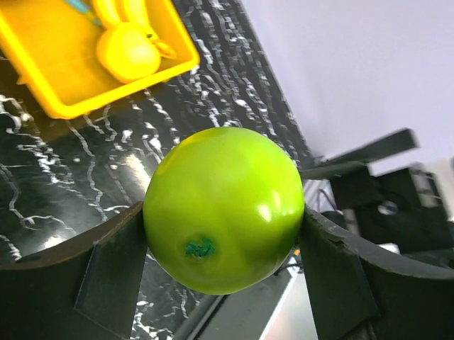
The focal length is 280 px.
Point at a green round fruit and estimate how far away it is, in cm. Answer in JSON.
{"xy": [224, 202], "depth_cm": 10.8}
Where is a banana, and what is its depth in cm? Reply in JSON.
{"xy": [109, 12], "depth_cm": 37.3}
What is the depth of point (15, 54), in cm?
28.1
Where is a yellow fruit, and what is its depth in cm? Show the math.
Location: (128, 54)
Endpoints: (107, 69), (147, 38)
Size in pixels = √((147 − 107)² + (69 − 38)²) = 51 px
Actual size ≈ 6.8 cm
Depth = focal length × actual size ÷ size in pixels = 280 × 6.8 ÷ 51 = 37.3 cm
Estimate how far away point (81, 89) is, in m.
0.372
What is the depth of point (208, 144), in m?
0.119
